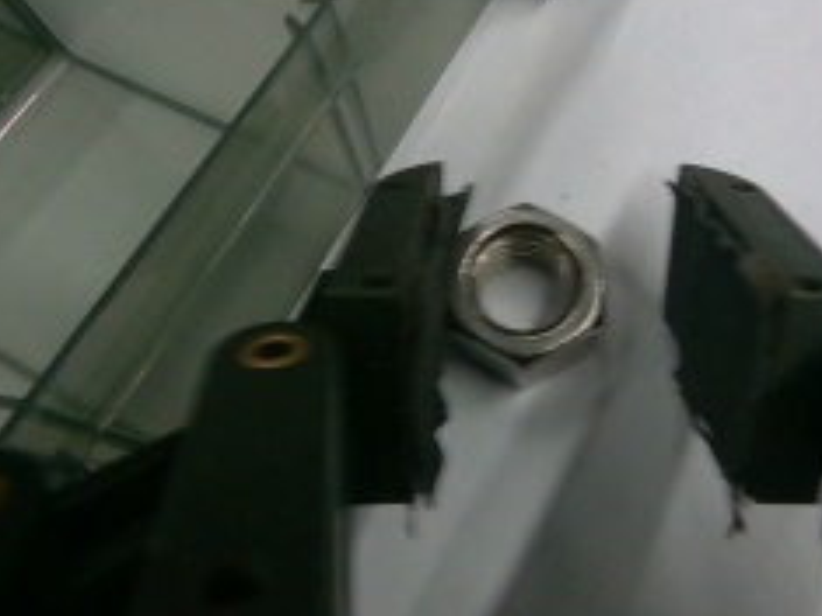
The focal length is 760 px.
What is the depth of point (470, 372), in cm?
10.6
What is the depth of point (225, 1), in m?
0.087
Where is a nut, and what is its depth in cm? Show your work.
Pixel: (522, 239)
Edges: (528, 204), (528, 383)
Span in pixels = 383 - 204 = 179 px
True span ~ 2.4 cm
Distance from the camera = focal length * true span / span in pixels = 760 * 2.4 / 179 = 10.2 cm
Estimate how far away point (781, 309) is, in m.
0.068
